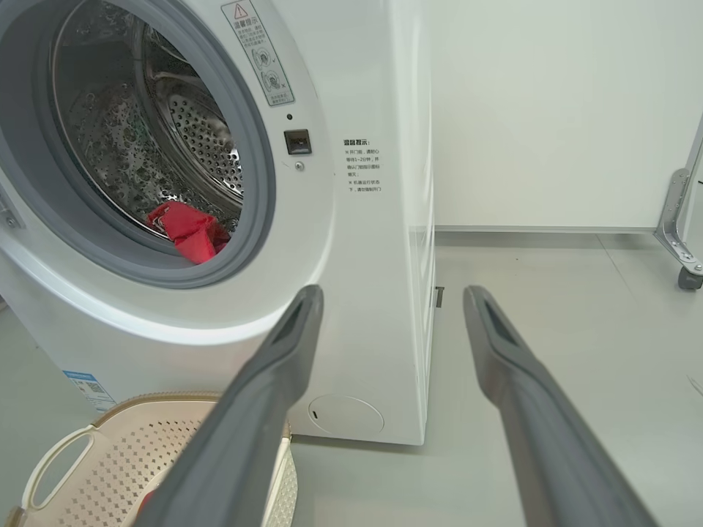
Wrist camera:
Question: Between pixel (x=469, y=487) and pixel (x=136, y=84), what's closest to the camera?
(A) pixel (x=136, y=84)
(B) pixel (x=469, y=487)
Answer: B

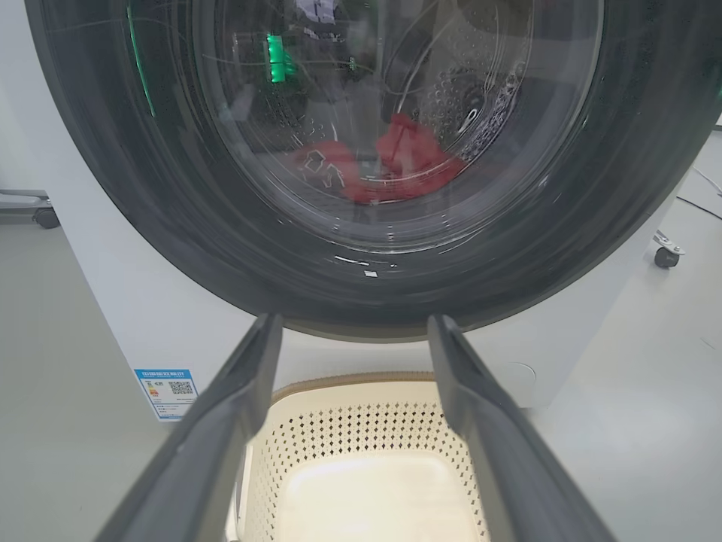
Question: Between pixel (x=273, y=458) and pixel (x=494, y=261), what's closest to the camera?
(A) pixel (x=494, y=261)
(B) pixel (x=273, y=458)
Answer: A

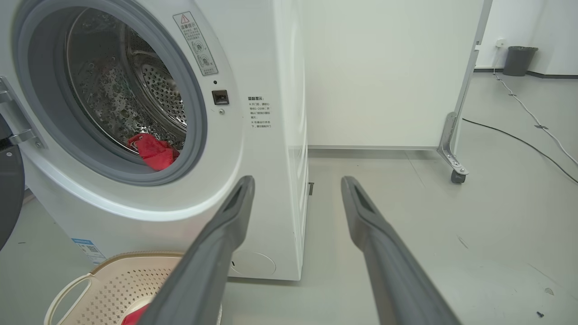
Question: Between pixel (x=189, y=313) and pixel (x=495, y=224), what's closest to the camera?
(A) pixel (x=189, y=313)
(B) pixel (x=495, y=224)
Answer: A

